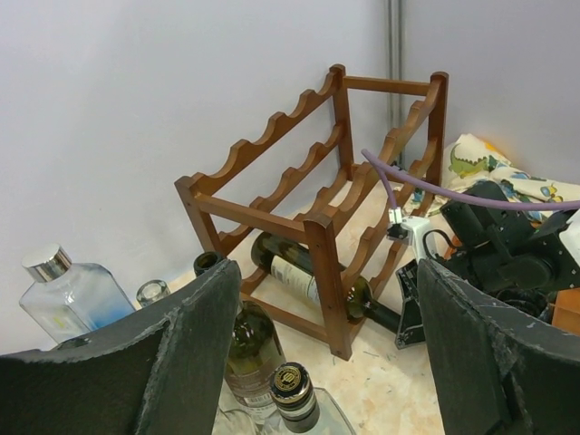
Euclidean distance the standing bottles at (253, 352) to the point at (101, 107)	42.3 cm.
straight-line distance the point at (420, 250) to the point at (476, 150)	36.7 cm.
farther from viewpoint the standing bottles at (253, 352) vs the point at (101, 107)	The point at (101, 107).
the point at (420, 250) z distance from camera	48.3 cm.
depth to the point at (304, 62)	75.1 cm.
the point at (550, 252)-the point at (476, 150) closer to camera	The point at (550, 252).
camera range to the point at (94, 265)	41.0 cm.
